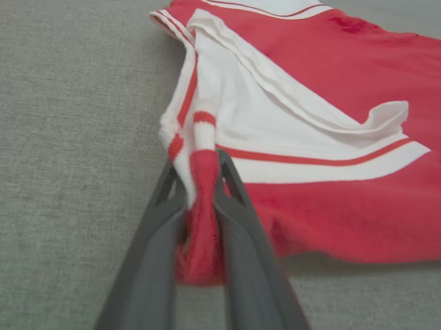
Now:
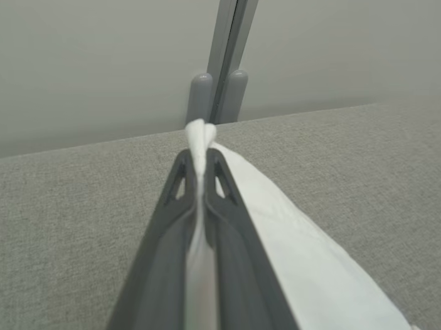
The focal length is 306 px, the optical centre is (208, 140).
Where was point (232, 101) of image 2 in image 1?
hidden
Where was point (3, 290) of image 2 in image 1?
out of view
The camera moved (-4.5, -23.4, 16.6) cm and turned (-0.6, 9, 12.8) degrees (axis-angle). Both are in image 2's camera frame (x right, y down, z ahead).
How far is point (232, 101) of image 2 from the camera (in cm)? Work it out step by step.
Match in image 1: hidden, so can't triangulate
Depth ≈ 54.7 cm
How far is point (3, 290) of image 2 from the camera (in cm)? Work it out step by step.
Match in image 1: out of view, so can't triangulate
Depth ≈ 14.2 cm
